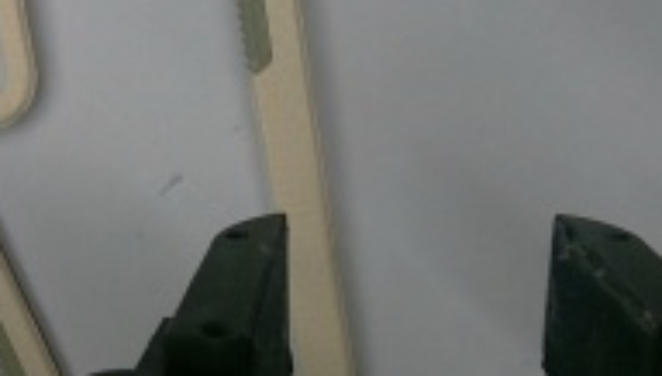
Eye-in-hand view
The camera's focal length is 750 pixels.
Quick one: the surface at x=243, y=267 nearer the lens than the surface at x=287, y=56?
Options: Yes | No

Yes

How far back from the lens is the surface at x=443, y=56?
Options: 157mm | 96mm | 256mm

157mm

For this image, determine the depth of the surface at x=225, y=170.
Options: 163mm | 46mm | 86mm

163mm

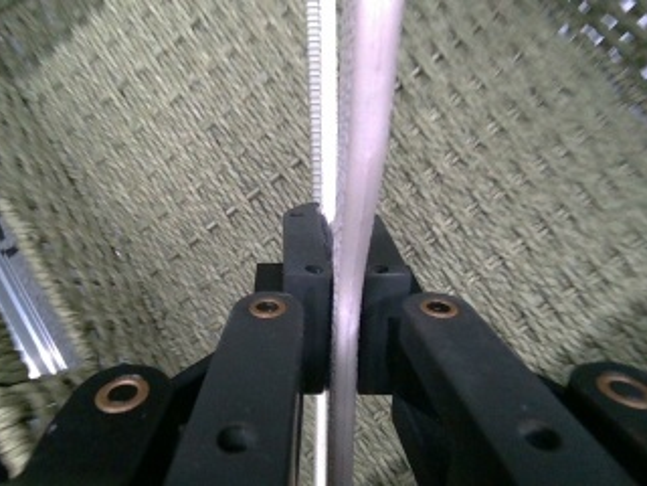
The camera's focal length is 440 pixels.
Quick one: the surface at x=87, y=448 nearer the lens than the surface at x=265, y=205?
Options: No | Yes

Yes

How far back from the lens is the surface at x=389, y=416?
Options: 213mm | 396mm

213mm

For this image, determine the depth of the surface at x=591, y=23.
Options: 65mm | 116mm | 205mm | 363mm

205mm

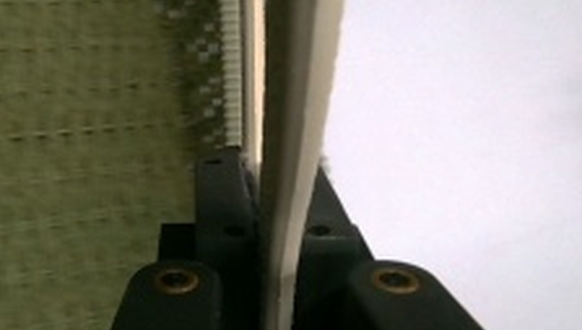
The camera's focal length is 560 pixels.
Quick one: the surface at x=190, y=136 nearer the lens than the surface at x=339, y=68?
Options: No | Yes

Yes

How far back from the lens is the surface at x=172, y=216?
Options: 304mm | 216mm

304mm

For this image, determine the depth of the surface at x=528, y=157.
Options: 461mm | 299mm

461mm

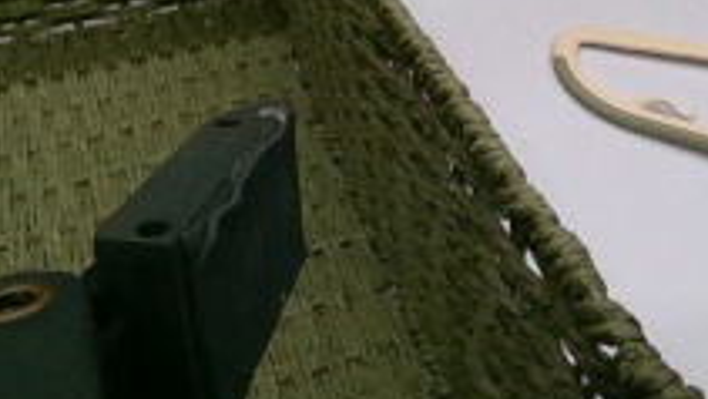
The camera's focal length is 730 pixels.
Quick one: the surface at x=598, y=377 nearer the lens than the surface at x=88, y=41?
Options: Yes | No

Yes

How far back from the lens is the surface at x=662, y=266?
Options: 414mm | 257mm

257mm

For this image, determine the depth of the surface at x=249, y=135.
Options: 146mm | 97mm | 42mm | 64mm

97mm

